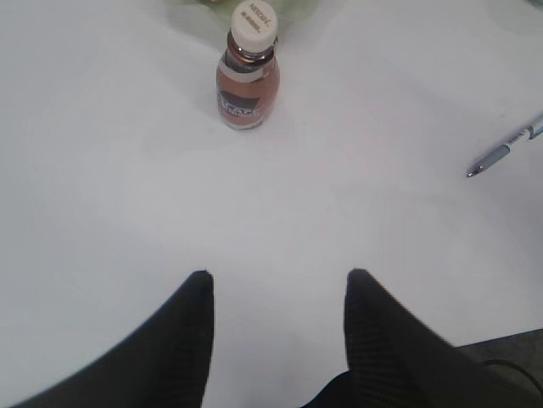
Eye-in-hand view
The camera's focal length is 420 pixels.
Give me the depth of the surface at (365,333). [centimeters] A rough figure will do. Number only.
10
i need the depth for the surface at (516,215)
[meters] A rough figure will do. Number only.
0.46
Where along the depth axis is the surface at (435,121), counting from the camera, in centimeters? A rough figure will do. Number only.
47
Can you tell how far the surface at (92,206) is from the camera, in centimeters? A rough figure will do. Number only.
41
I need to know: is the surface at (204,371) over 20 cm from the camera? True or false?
false
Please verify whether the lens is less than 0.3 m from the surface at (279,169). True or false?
false
